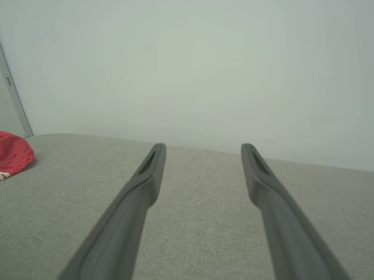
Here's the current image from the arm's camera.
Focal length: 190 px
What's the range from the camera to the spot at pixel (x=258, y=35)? 19.4 in.
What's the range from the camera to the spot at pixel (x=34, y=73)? 33.1 in.
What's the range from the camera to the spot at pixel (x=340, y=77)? 17.9 in.
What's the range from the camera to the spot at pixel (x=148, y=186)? 3.2 in.
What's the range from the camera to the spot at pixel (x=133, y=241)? 2.7 in.
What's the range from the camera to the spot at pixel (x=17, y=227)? 10.9 in.
